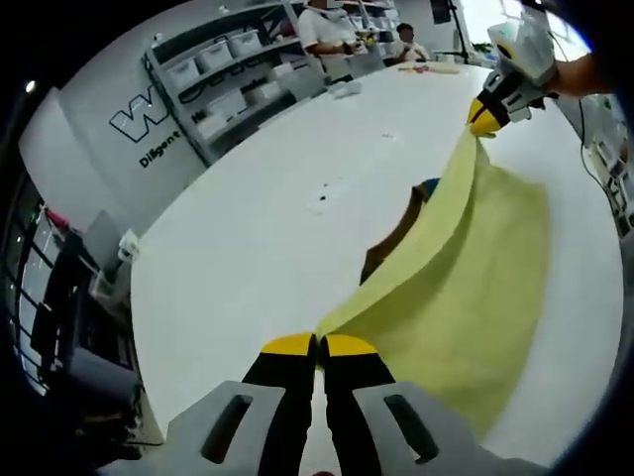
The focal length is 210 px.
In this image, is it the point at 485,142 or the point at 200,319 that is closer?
the point at 200,319

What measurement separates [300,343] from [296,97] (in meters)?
2.103

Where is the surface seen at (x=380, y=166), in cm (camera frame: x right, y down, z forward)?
(10.6, -12.6, 34.6)

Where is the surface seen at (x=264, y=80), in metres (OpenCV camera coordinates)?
(-0.718, -1.971, 2.045)

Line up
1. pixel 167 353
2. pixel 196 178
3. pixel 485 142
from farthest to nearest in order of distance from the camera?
pixel 196 178, pixel 485 142, pixel 167 353

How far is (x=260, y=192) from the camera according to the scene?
419 mm

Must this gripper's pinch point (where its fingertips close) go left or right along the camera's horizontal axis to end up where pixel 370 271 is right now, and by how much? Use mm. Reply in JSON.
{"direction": "right", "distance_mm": 55}

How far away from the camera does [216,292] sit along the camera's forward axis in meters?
0.286

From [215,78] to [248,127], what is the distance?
770 mm

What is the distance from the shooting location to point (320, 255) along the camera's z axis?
0.878 ft

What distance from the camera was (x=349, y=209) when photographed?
302mm

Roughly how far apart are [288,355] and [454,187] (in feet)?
0.678

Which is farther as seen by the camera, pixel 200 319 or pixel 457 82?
pixel 457 82

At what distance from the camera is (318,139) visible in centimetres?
50.4

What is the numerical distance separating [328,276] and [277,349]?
162 millimetres

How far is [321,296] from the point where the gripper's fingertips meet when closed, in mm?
108

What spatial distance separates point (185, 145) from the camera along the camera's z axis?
1.783 metres

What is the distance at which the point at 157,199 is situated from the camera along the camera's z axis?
1.745 meters

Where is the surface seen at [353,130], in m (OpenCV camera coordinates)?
(0.081, -0.269, 0.479)

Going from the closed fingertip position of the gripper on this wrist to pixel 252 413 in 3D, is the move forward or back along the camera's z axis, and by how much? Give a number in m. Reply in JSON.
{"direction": "back", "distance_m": 0.080}

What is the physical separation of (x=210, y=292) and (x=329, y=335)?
0.263m

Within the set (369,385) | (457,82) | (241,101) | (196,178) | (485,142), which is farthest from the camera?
(196,178)

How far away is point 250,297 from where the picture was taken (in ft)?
0.851

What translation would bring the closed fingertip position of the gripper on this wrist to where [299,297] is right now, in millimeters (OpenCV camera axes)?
(-22, 20, 113)

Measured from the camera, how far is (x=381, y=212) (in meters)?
0.278

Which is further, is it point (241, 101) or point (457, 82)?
point (241, 101)

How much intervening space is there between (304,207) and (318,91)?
203.5 centimetres
